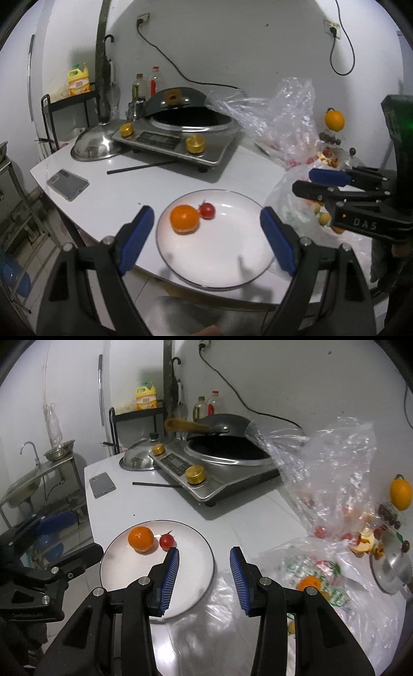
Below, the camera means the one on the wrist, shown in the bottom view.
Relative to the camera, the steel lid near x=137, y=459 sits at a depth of 57.8 centimeters.
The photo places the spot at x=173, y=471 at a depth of 36.9 centimeters.
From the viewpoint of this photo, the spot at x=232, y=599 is 19.3 centimeters away.
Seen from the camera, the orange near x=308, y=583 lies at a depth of 17.9 centimeters.
